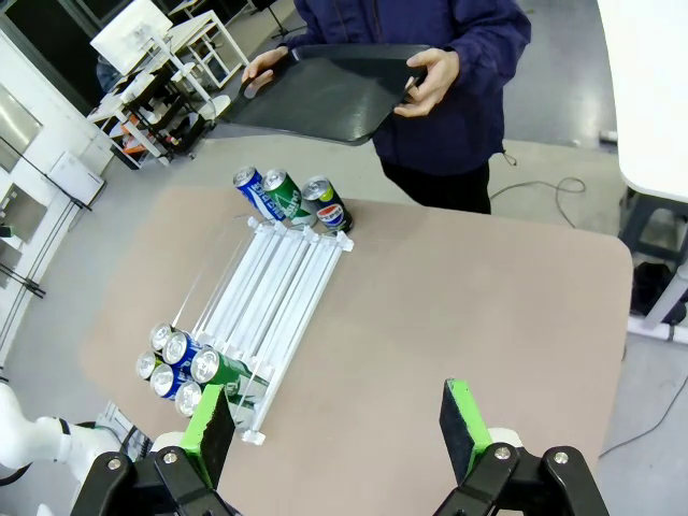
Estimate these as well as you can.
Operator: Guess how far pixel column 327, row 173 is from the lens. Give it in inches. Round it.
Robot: 85 inches
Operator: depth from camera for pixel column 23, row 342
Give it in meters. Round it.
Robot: 3.00 meters
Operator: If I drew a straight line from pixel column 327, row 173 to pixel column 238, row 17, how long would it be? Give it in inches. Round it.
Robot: 152 inches
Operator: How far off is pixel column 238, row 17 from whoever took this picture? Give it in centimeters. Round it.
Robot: 439 centimeters
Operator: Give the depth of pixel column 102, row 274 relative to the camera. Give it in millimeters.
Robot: 2711 millimeters
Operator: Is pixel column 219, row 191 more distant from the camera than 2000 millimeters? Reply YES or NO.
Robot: NO
